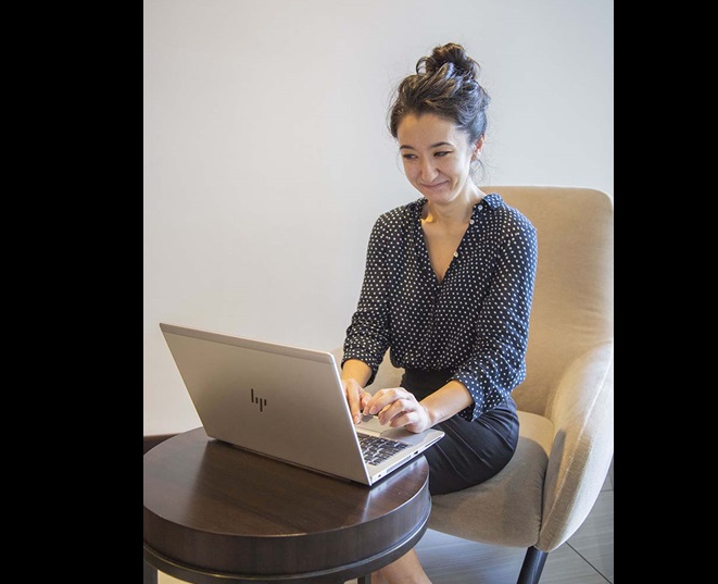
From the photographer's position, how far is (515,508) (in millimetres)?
1313

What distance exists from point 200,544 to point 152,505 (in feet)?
0.36

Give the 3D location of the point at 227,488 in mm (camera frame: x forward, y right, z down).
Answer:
(1015, -193, 288)

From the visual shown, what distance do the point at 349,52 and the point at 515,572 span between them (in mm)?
1605

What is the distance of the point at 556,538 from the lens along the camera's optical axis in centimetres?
131

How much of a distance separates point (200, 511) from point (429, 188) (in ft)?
2.55

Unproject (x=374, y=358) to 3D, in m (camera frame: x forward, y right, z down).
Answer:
(1.49, 0.03, 0.14)

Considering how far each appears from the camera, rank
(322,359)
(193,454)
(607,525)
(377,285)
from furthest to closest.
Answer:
(607,525), (377,285), (193,454), (322,359)

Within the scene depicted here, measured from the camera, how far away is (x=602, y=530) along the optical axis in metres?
1.98

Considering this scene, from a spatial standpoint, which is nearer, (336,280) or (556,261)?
(556,261)

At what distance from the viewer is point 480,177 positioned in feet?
7.98

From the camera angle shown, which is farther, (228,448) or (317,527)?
(228,448)

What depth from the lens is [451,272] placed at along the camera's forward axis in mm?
1466

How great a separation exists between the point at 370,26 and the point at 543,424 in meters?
1.38

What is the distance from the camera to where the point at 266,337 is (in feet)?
7.52

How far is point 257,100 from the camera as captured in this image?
7.02 ft

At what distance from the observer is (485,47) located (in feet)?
7.62

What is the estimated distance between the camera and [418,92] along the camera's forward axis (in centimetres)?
135

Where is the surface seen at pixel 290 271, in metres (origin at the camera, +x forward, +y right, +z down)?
(2.26, -0.22, -0.07)

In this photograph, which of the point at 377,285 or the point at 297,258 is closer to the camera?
the point at 377,285

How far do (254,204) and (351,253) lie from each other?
1.20 feet

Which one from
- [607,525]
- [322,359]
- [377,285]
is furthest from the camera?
[607,525]

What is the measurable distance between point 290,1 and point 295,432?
1.57 meters
